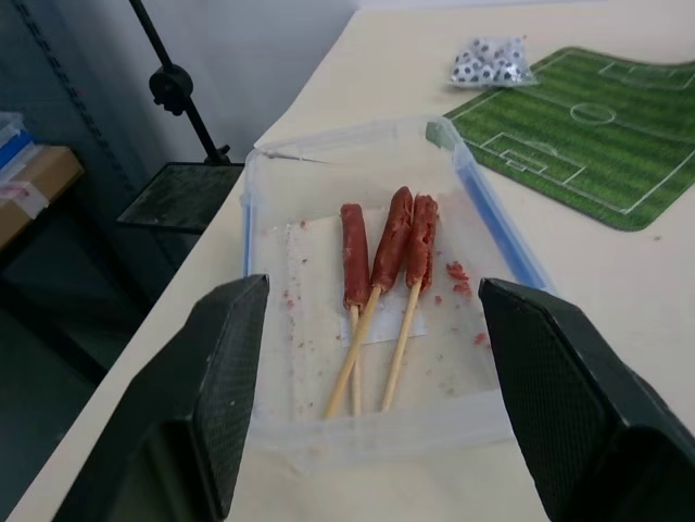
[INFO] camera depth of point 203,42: 83.2 centimeters.
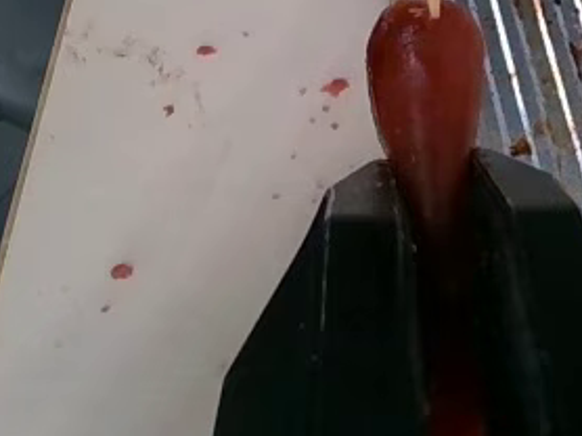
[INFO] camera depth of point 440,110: 9.1 centimeters.
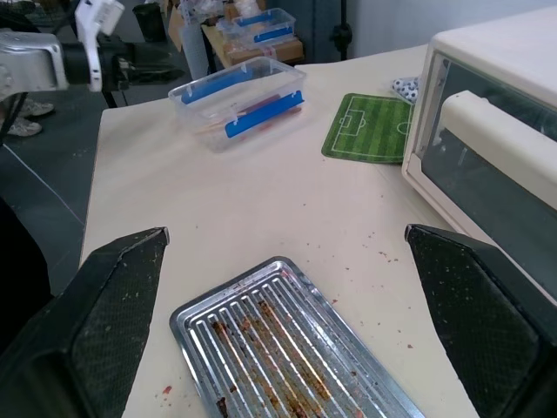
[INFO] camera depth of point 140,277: 8.2 centimeters.
